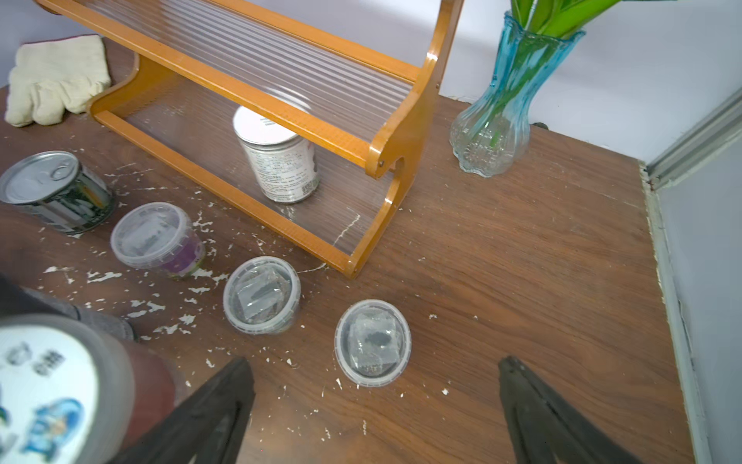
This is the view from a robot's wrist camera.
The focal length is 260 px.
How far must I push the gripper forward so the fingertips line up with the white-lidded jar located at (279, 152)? Roughly 22.6 centimetres
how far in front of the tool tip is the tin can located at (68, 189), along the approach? Roughly 22.0 centimetres
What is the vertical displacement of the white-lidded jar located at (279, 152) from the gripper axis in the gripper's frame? Up by 2.8 centimetres
